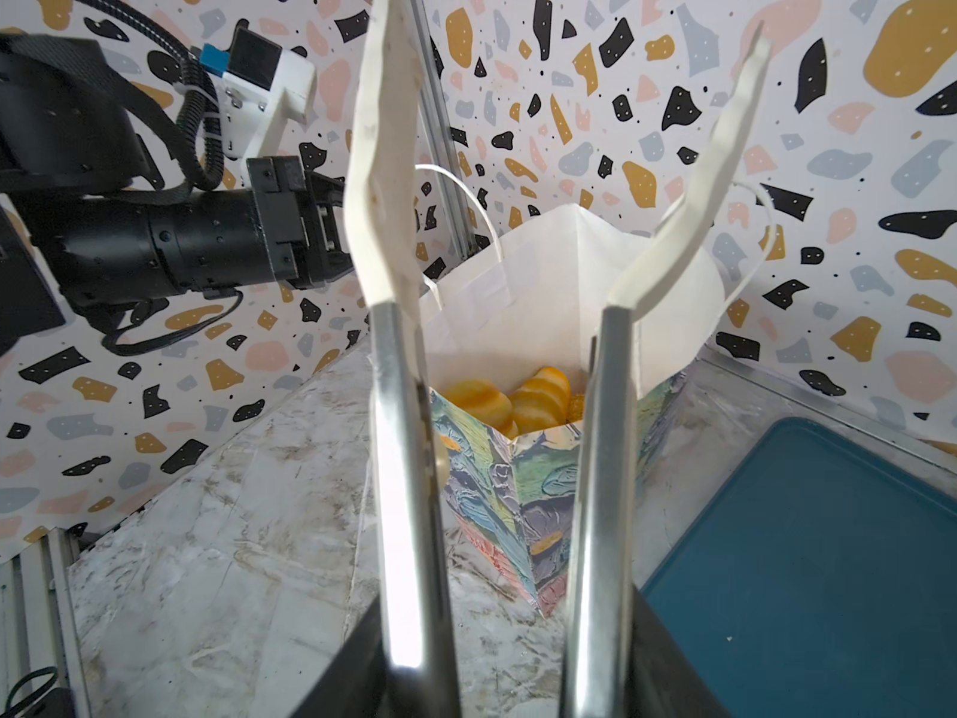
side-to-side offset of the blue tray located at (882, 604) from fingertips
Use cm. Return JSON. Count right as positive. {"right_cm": 31.8}
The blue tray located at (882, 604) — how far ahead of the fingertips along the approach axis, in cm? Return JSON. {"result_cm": 15.0}
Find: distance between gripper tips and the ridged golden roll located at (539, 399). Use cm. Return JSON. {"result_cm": 27.4}
